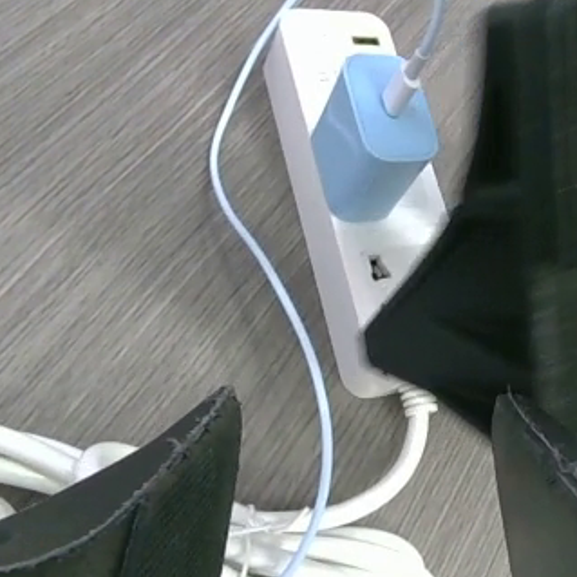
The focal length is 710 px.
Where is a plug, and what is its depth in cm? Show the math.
Location: (373, 152)
Opposite edges: (353, 54), (392, 209)
Apparent size = sqrt((392 - 353)^2 + (209 - 54)^2) = 160 px
Real size: about 5.4 cm
Depth = focal length * real size / apparent size = 710 * 5.4 / 160 = 24.0 cm
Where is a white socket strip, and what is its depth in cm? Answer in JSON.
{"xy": [360, 261], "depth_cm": 25.8}
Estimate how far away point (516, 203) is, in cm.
14.3
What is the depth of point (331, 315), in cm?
27.2
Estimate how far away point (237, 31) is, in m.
0.313
